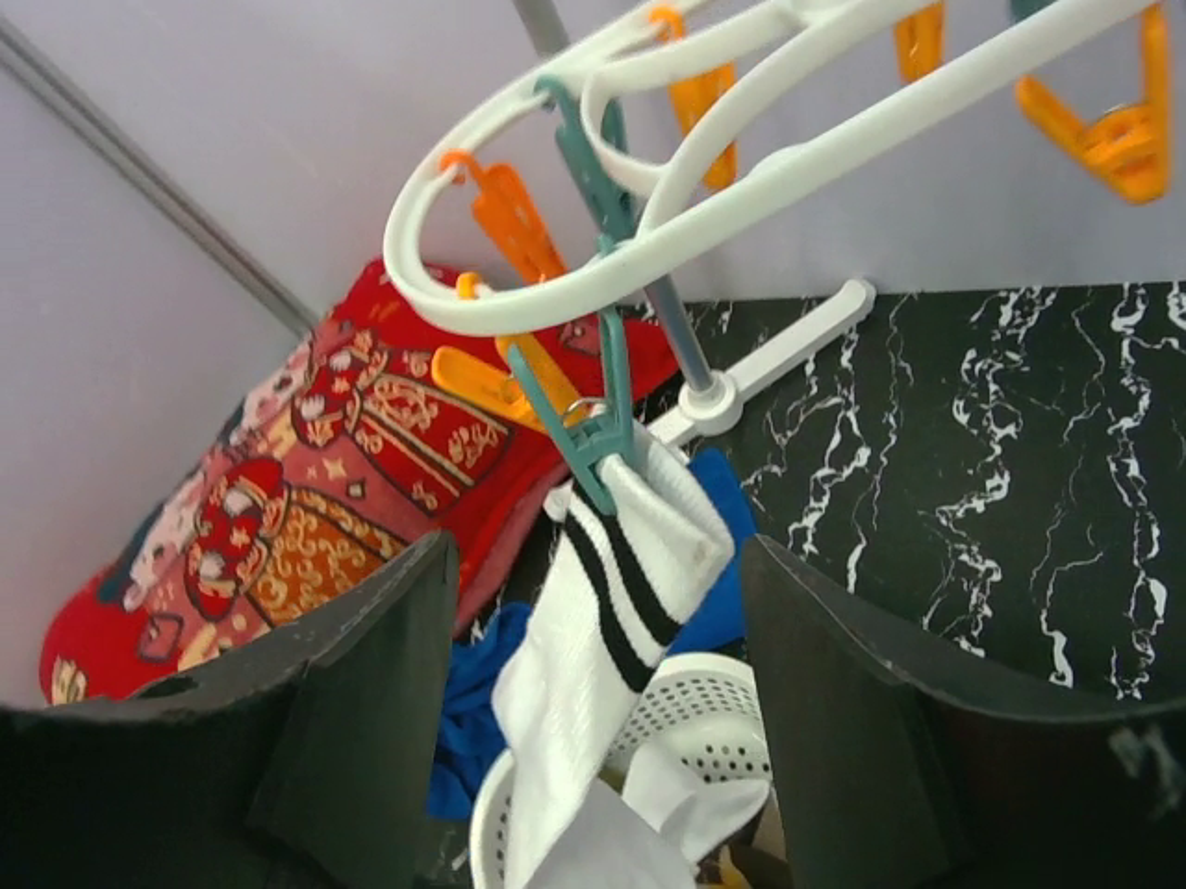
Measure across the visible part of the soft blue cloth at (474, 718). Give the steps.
Real span: about 16.3 cm
Opposite edges: (456, 820), (493, 618)
Apparent span = sqrt((493 - 456)^2 + (820 - 618)^2) = 205 px
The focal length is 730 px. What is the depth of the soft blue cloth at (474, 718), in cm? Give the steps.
Depth = focal length * real span / apparent span = 730 * 16.3 / 205 = 58.0 cm
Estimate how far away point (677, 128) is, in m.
0.60
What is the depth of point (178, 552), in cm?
65.0
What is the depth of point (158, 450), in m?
0.89
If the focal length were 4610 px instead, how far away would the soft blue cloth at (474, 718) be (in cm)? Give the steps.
Depth = focal length * real span / apparent span = 4610 * 16.3 / 205 = 366.6 cm
